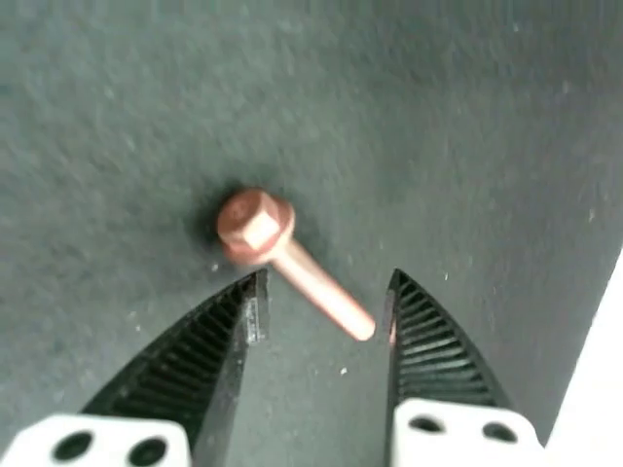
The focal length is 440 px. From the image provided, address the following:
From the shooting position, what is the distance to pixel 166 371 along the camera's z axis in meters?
0.091

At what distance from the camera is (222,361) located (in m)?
0.095

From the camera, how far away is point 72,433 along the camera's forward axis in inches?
2.89

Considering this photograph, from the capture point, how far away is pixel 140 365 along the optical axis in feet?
0.298

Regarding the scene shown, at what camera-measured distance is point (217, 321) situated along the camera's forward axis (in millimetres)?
106

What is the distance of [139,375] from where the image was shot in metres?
0.088

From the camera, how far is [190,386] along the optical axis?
0.089 m

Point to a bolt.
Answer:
[293, 264]

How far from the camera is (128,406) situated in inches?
3.25
